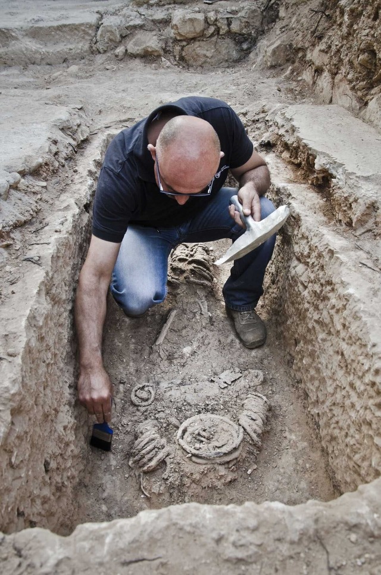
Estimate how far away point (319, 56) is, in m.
3.89
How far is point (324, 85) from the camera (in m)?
3.78
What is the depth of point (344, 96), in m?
3.44
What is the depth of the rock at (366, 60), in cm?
311.3
